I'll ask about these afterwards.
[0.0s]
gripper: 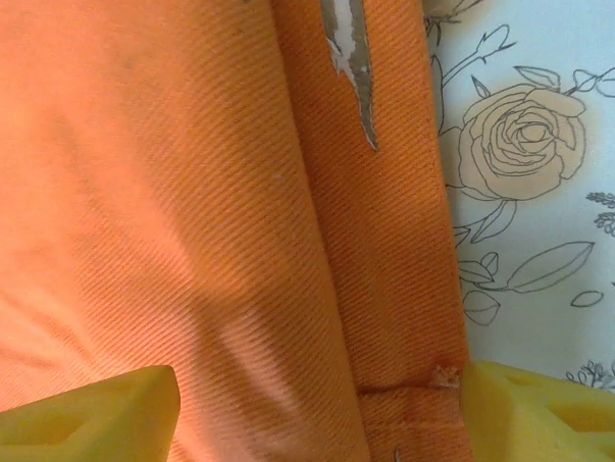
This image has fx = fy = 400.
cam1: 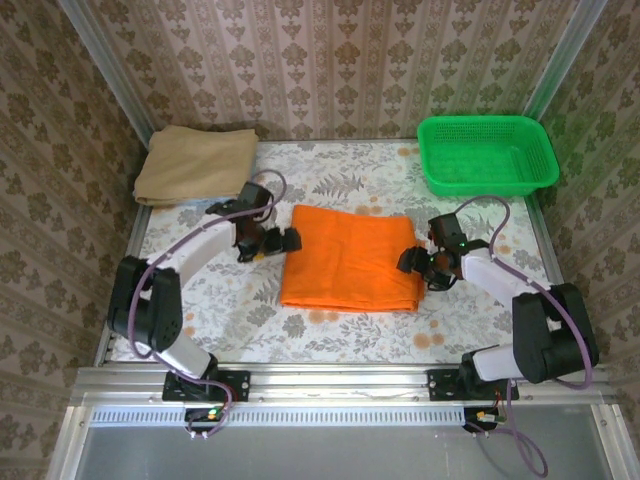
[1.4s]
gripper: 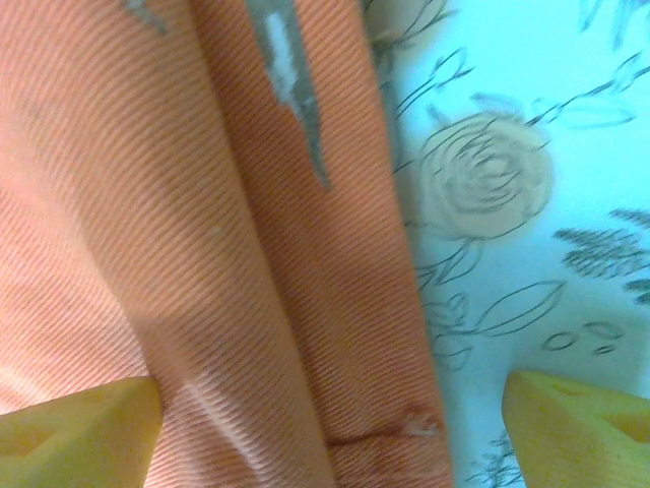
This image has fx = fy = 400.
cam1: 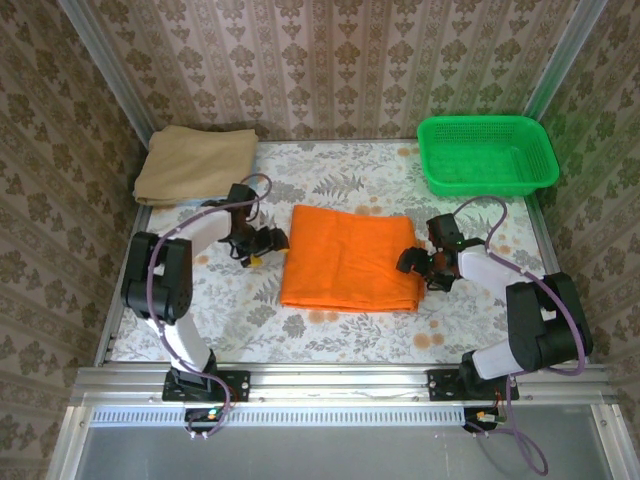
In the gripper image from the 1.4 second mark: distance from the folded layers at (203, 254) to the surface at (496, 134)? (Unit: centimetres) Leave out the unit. 6.2
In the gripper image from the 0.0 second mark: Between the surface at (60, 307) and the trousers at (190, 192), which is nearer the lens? trousers at (190, 192)
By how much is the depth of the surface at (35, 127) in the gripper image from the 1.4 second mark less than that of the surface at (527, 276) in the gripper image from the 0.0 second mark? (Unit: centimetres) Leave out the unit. 2.4
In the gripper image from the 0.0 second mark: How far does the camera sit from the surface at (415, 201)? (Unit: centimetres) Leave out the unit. 9.6
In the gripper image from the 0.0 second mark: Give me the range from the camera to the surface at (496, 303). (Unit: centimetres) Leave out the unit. 9.9
